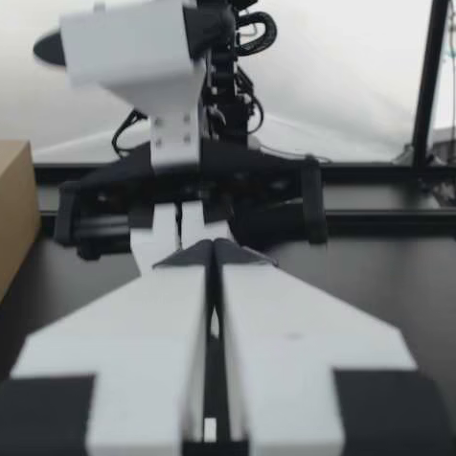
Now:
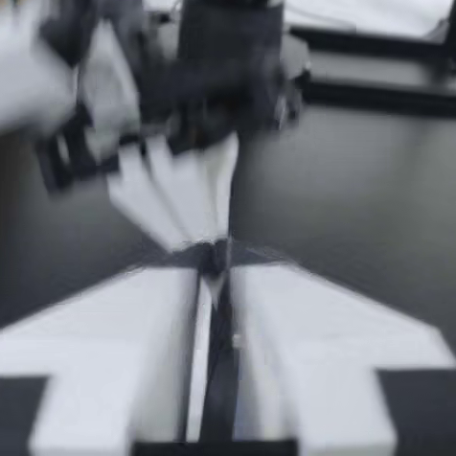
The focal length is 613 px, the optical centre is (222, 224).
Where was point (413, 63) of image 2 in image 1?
[386, 188]
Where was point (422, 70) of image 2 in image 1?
[395, 193]
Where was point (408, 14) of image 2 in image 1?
[376, 142]
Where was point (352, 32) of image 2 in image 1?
[327, 162]
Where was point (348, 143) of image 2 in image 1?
[334, 270]
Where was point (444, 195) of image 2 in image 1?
[429, 311]
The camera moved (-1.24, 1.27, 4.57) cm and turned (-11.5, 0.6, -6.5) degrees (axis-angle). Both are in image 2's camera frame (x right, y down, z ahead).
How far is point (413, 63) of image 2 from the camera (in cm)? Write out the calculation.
Same point in image 1: (386, 188)
Lens distortion: small
Without the rotation = (386, 188) rotated by (11.5, -0.6, 6.5) degrees = (394, 81)
Disparity in x = 394 - 413 = -19 px
Pixels from centre = 394 - 222 = 172 px
Depth = (focal length * move right - pixels from centre * move ahead) / disparity = (613 * (-1.24) - 172 * 4.57) / (-19) = (-760.12 - 786.04) / (-19) = -1546.16 / (-19) = 81.4 cm
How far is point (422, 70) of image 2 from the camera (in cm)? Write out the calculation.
Same point in image 1: (395, 193)
Lens distortion: small
Without the rotation = (395, 193) rotated by (11.5, -0.6, 6.5) degrees = (402, 88)
Disparity in x = 402 - 422 = -20 px
Pixels from centre = 402 - 222 = 180 px
Depth = (focal length * move right - pixels from centre * move ahead) / disparity = (613 * (-1.24) - 180 * 4.57) / (-20) = (-760.12 - 822.6) / (-20) = -1582.72 / (-20) = 79.1 cm
